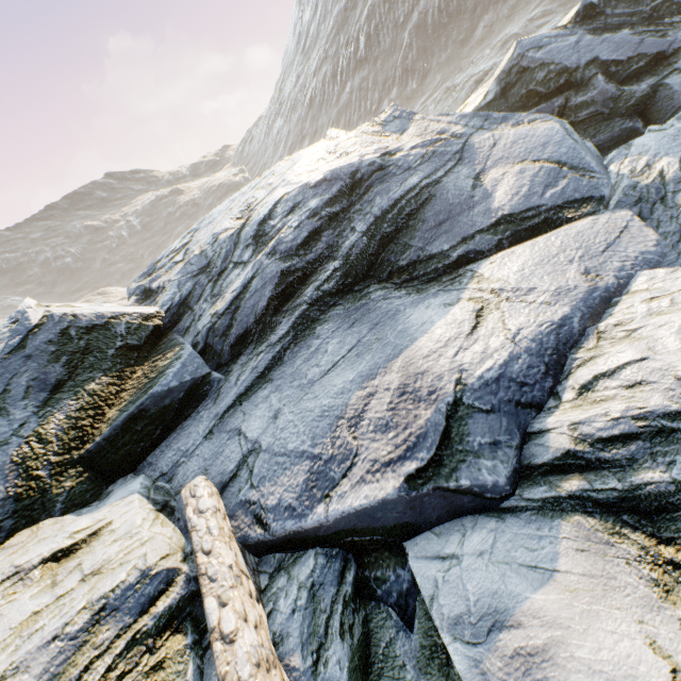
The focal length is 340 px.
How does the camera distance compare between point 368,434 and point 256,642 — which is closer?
point 256,642

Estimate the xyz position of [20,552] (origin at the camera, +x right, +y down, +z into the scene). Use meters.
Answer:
(-5.22, 3.46, 5.55)

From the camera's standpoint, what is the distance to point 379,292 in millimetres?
8656

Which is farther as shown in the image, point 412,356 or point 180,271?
point 180,271

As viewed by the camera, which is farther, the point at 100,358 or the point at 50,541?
the point at 100,358

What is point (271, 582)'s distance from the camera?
526cm

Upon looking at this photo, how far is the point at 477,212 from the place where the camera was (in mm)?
9031

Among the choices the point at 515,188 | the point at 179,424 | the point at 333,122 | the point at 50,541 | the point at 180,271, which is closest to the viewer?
the point at 50,541

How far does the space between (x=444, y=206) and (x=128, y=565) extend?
1028 cm

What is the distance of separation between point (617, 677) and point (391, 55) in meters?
90.2

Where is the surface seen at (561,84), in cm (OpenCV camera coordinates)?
(884, -1025, 1363)

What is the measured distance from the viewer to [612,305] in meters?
5.59

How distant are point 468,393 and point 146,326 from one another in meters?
9.51

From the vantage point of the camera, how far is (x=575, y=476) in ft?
14.2

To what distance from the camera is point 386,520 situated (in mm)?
4973

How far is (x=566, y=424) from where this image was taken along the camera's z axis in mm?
4594

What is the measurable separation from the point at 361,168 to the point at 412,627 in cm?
1121

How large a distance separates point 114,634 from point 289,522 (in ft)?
7.65

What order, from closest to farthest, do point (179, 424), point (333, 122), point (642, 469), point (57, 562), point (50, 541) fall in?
point (642, 469), point (57, 562), point (50, 541), point (179, 424), point (333, 122)

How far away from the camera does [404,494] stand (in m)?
4.69

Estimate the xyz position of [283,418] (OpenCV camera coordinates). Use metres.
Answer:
(-1.14, 1.56, 6.79)

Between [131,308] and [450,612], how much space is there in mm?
11412

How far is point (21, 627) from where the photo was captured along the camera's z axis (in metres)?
4.04
